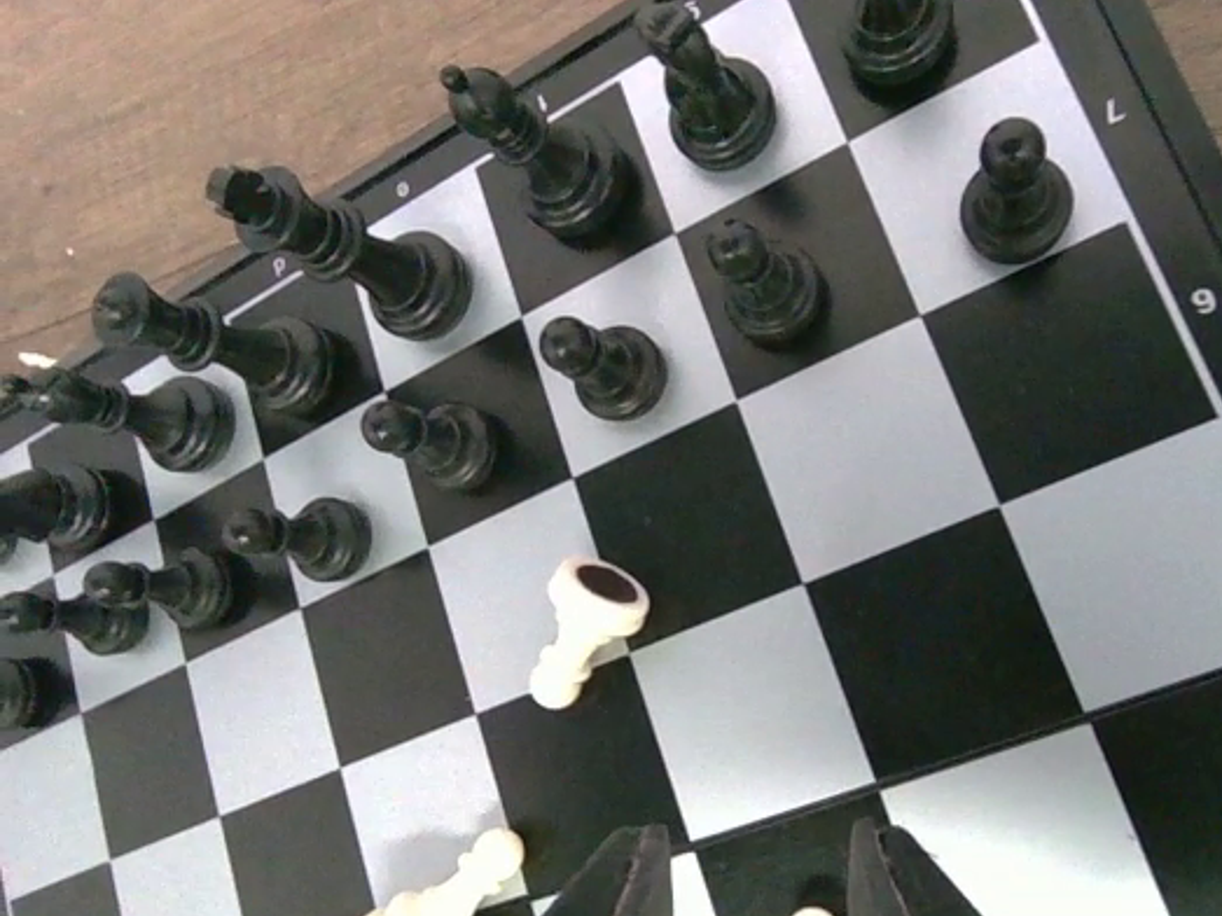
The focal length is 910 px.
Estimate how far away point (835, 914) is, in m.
0.137
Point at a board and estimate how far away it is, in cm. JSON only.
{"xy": [1031, 566], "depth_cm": 13.1}
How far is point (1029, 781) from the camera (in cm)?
12.9
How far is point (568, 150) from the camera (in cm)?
14.8
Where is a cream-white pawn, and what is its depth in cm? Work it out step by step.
Location: (599, 601)
Edge pixels: (531, 674), (623, 571)
Size in the image = sqrt((623 - 531)^2 + (674 - 571)^2) = 138 px
Actual size ≈ 2.3 cm
Distance = focal length * actual size / size in the image = 910 * 2.3 / 138 = 15.2 cm
